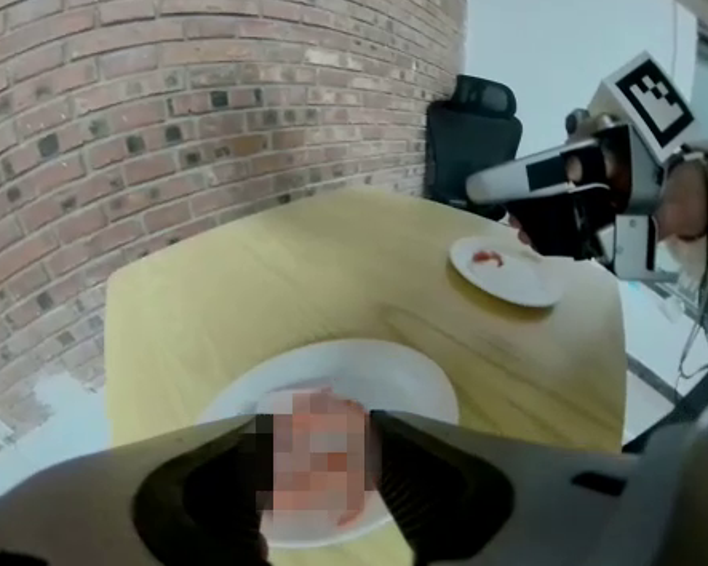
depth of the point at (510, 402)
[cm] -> About 15.5 centimeters.
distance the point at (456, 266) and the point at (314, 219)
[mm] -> Looks like 257 millimeters.
